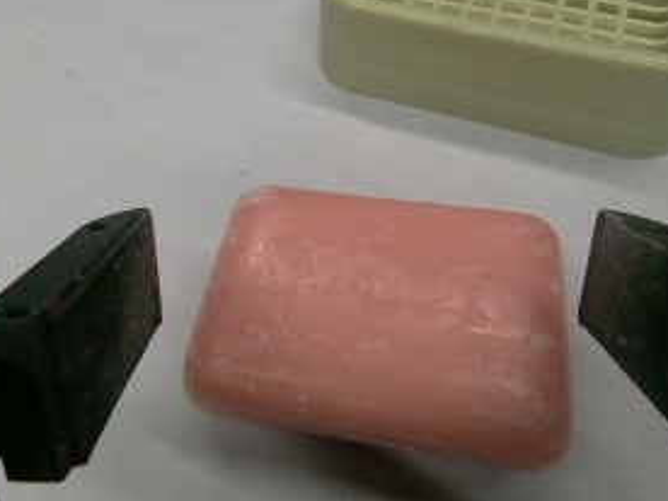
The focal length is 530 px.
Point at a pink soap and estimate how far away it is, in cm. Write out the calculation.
Position in the image: (378, 335)
Edge pixels: (209, 286), (566, 350)
Apparent size = sqrt((566 - 209)**2 + (350 - 286)**2) = 363 px
True size ~ 7.1 cm
Depth = focal length * true size / apparent size = 530 * 7.1 / 363 = 10.4 cm
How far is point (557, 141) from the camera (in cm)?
16.3
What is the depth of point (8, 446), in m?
0.065
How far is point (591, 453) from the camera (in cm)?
11.6
